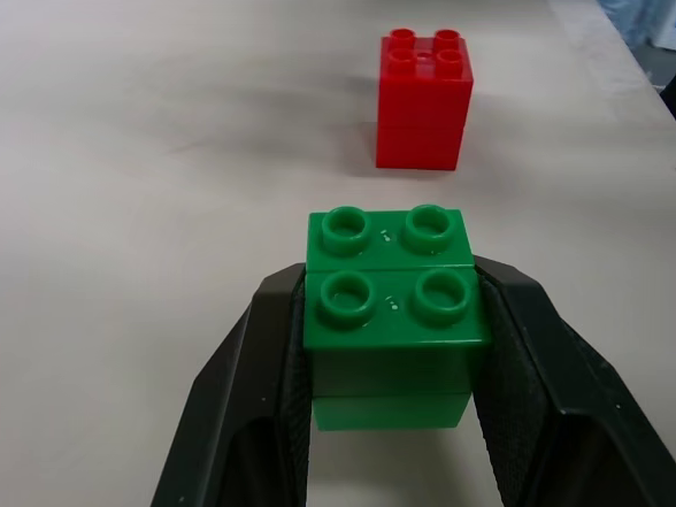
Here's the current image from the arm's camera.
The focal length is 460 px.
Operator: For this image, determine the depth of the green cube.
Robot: 7.7 centimeters.
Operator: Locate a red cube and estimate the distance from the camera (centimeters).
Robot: (423, 83), 15.7 centimeters
